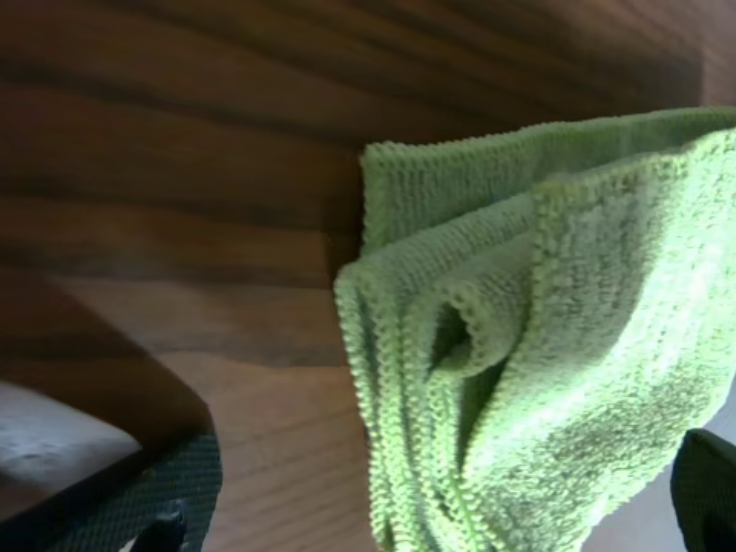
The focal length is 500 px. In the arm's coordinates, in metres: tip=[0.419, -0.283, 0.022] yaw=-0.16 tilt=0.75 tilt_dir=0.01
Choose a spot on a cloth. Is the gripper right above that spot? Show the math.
Cloth: pixel (545, 289)
Spot straight below the gripper: (386, 416)
Gap right in the picture ≈ 0.024 m
Gap up in the picture ≈ 0.029 m
Picture right, in the arm's axes = (cos(yaw), sin(yaw)) = (cos(-0.16), sin(-0.16)) = (0.987, -0.159)
Picture up, in the arm's axes = (-sin(yaw), cos(yaw)) = (0.159, 0.987)
Move = gap right × picture right + gap up × picture up = 0.024 × (0.987, -0.159) + 0.029 × (0.159, 0.987) = (0.028, 0.025) m
New position = tip + move = (0.419, -0.283) + (0.028, 0.025) = (0.447, -0.258) m
Distance to move = √(0.028² + 0.025²) = 0.038 m
Lined up (within 0.02 m)? 0.038 ≥ 0.02, so no
